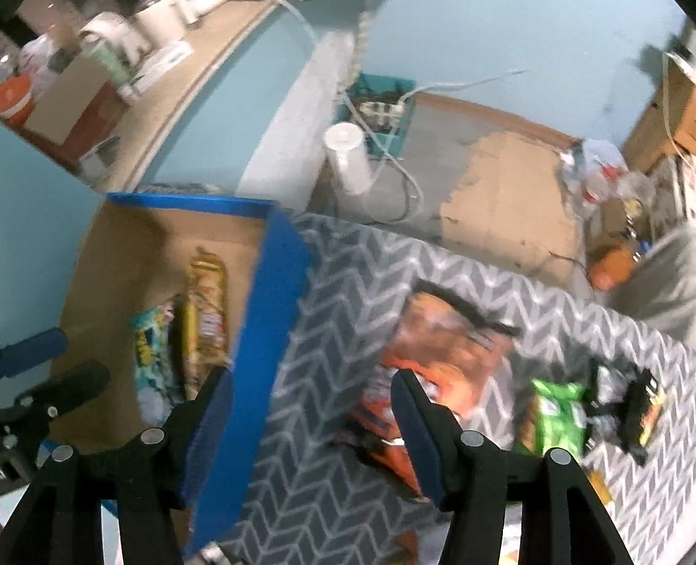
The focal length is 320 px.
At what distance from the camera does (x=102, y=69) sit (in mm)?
342

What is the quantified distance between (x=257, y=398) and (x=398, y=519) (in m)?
0.18

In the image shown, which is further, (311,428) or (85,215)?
(85,215)

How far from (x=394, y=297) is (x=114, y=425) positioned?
0.38 m

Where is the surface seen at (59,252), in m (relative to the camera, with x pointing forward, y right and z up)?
(0.322, -0.407, 0.049)

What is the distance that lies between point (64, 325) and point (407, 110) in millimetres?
1291

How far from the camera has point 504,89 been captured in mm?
981

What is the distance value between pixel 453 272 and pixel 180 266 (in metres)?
0.31

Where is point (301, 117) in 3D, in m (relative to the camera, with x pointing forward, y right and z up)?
(0.891, -0.131, 0.506)

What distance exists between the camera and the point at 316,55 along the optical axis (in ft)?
2.78

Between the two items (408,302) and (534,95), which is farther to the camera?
(534,95)

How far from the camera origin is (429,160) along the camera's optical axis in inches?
45.03

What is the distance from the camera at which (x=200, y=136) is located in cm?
53.4

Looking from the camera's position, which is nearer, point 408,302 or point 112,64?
point 408,302

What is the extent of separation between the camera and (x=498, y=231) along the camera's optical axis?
103.0 cm

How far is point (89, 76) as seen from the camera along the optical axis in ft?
1.06

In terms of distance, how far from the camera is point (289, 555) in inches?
9.46
